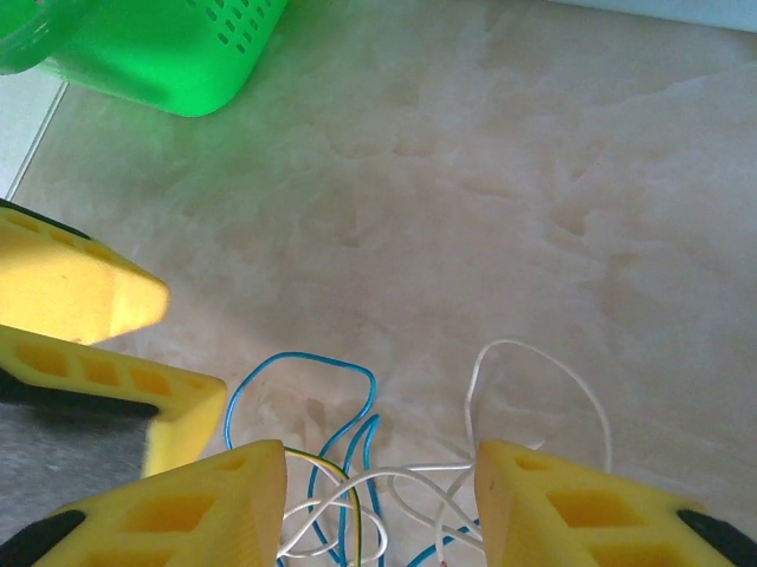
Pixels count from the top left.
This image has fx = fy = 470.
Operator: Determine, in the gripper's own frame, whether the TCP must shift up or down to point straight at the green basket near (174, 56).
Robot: The gripper should go up.
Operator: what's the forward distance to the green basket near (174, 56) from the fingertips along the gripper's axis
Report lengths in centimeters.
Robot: Roughly 17.2 cm ahead of the tips.
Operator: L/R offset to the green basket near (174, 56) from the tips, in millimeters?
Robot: Approximately 95 mm left.
